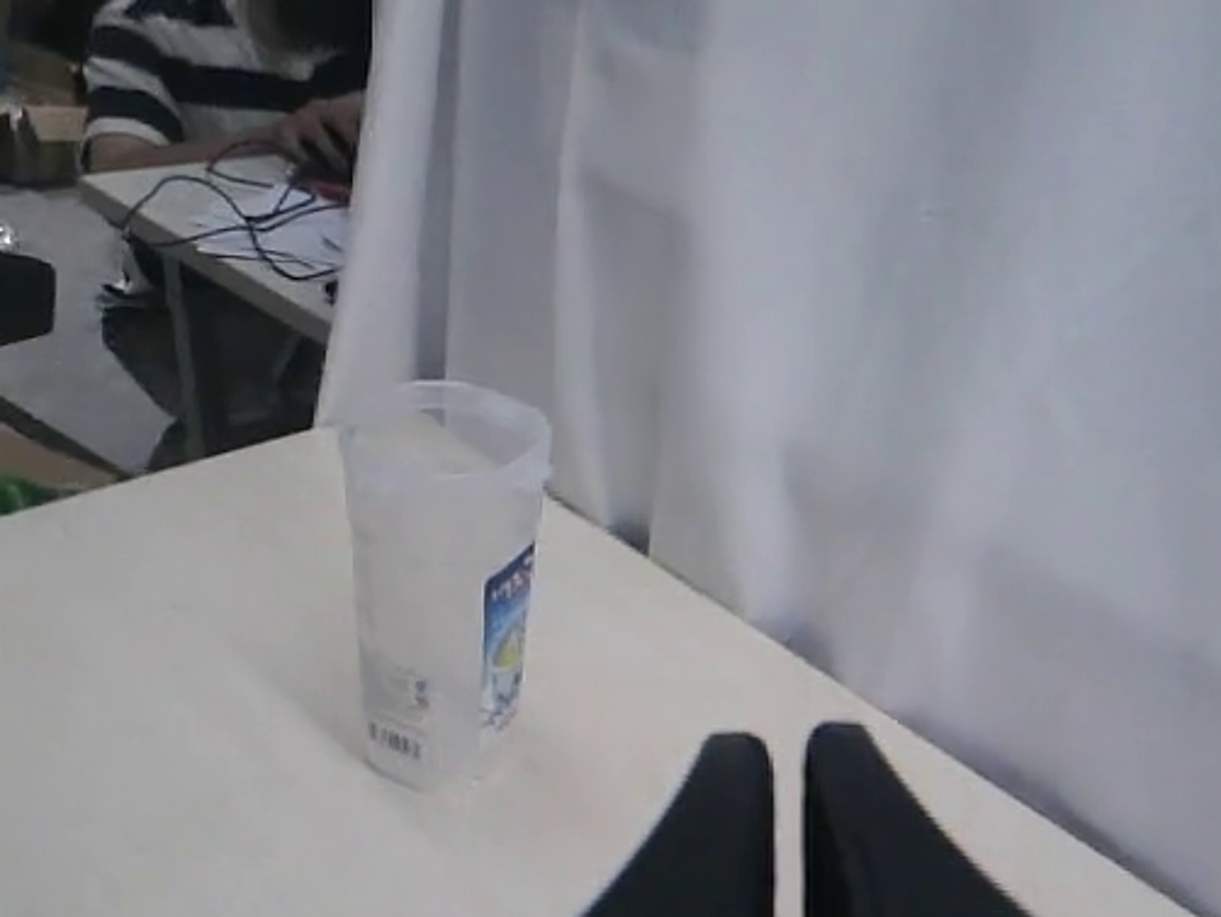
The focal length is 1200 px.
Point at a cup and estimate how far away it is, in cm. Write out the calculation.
Pixel: (446, 460)
Endpoints: (443, 383), (443, 784)
Span in pixels = 784 - 383 = 401 px
True span ≈ 18.4 cm
Depth = focal length · true span / span in pixels = 1200 · 18.4 / 401 = 55.1 cm
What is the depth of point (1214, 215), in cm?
46.6
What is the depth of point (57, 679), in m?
0.585
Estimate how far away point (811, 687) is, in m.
0.672
